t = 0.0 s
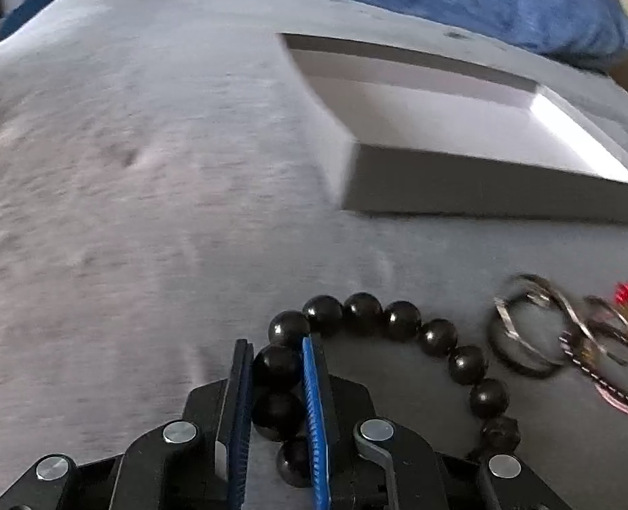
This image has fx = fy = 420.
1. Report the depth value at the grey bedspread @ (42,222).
0.154 m
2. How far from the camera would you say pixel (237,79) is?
0.301 m
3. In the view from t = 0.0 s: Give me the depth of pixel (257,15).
0.486 m
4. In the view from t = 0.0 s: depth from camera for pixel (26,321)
0.119 m
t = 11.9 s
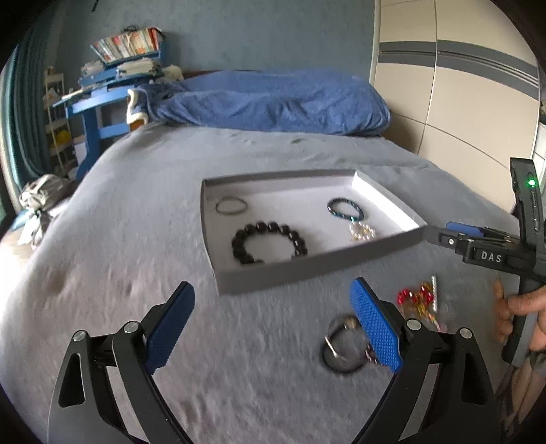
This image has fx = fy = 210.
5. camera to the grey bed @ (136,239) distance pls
0.230 m
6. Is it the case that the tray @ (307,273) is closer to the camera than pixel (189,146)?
Yes
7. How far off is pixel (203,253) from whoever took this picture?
0.227 m
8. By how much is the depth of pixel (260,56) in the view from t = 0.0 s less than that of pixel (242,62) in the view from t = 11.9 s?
0.954 m
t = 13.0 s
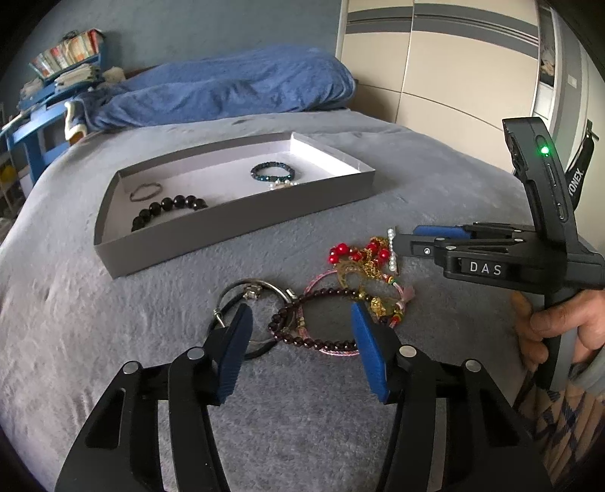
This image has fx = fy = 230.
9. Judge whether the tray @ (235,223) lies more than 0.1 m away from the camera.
Yes
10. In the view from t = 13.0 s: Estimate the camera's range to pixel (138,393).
0.047 m
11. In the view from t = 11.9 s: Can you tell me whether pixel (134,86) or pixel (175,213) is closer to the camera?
Pixel (175,213)
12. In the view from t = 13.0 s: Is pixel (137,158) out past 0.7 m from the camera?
No
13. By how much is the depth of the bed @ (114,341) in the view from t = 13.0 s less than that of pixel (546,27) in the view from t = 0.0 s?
0.727 m
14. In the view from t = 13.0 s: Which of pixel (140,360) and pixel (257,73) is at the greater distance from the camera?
Pixel (257,73)
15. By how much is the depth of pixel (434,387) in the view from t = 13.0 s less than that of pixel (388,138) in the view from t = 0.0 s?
0.217 m
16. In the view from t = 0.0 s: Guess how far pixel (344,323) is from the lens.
0.146 m
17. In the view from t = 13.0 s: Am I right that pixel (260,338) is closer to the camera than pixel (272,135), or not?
Yes
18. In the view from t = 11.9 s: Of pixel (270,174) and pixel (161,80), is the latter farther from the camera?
Yes
